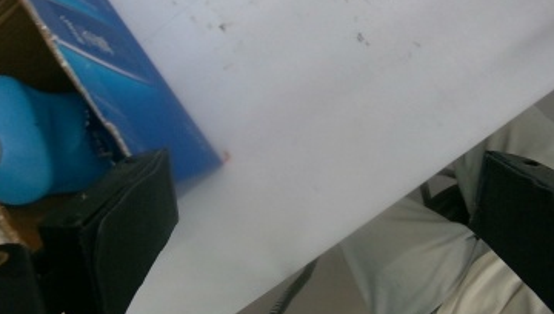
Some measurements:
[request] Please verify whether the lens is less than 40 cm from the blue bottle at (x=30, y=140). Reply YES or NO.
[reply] YES.
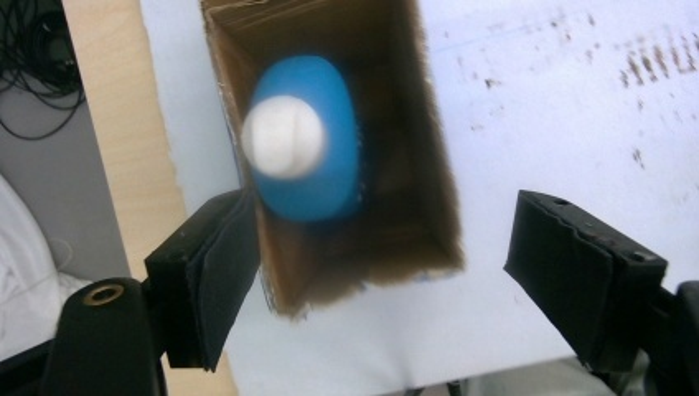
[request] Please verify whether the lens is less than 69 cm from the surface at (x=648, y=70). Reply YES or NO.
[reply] YES.
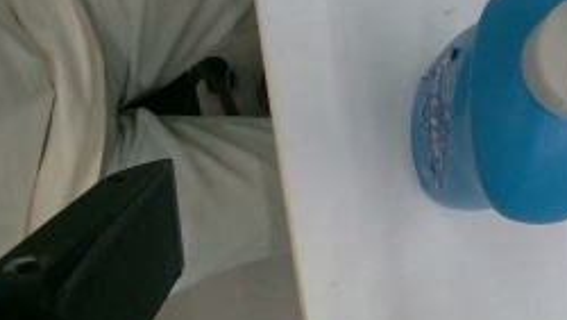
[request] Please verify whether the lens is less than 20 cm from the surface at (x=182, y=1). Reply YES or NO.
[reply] NO.
